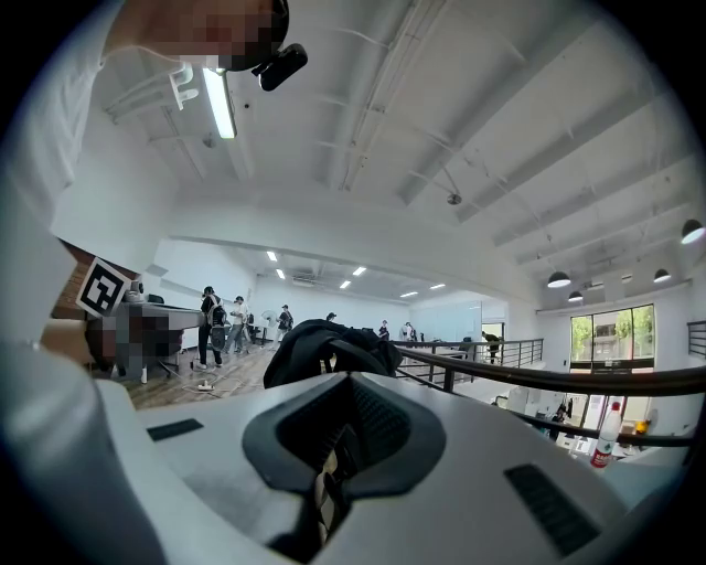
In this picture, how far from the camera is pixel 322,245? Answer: Around 2.35 m.
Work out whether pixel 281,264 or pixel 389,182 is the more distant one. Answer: Pixel 281,264.
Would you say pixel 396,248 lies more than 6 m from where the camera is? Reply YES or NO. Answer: NO.
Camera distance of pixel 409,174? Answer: Around 2.34 m.
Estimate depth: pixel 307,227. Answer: Around 2.33 m.
